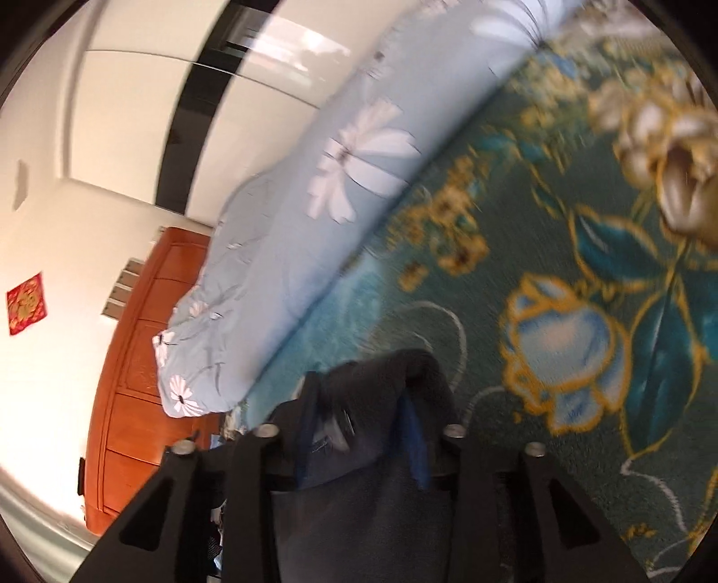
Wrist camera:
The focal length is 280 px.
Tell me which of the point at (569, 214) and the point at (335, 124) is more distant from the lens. The point at (335, 124)
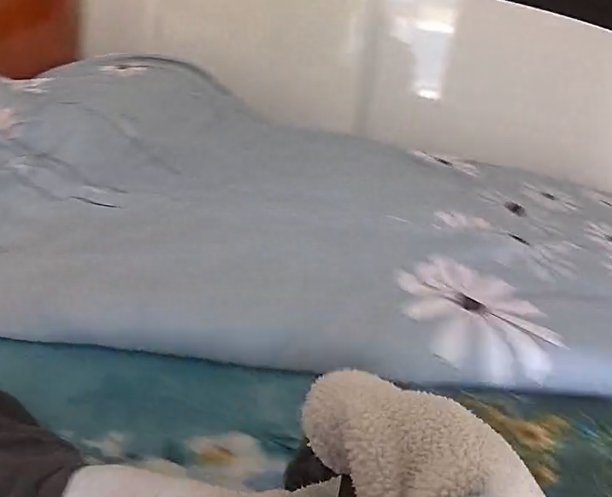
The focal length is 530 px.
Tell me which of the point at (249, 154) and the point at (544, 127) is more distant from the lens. The point at (544, 127)
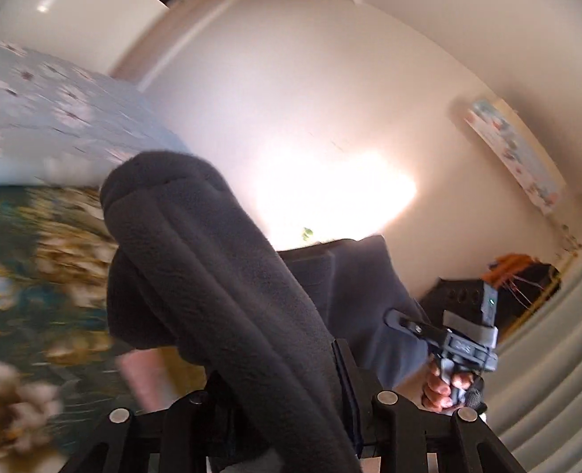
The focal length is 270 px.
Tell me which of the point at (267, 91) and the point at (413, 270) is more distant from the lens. The point at (267, 91)
